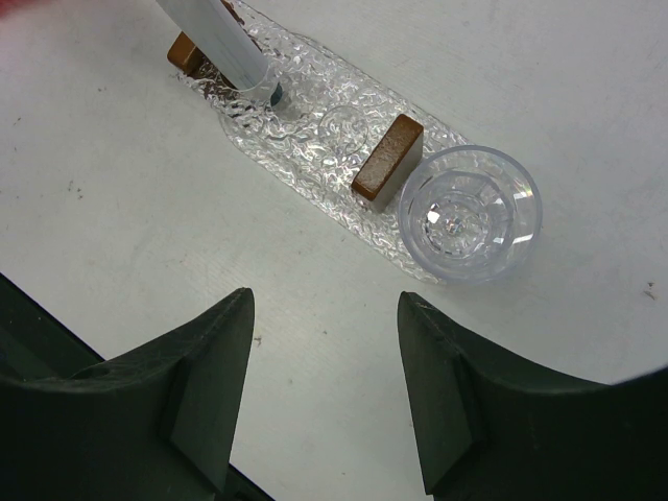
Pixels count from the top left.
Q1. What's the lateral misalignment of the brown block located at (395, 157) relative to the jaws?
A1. 4.4 cm to the right

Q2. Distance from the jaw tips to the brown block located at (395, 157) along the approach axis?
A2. 13.5 cm

